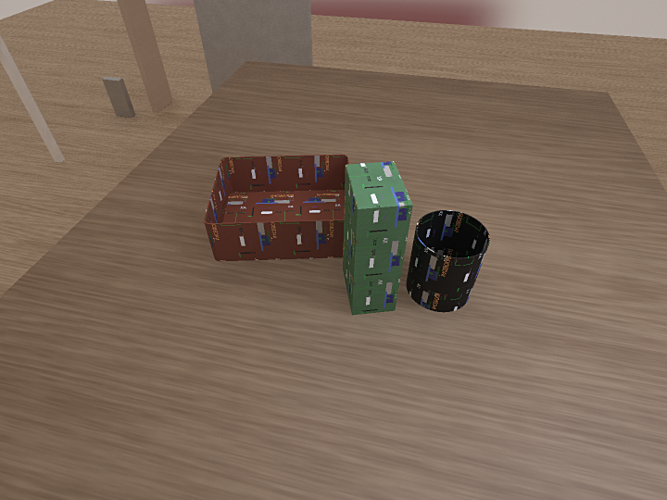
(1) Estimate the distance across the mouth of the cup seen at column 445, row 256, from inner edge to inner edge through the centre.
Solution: 3 inches.
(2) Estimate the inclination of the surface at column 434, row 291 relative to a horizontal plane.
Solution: 89 deg.
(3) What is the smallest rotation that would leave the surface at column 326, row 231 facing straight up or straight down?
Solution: 90 deg.
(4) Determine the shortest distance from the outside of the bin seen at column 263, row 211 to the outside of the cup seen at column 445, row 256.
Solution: 3 inches.
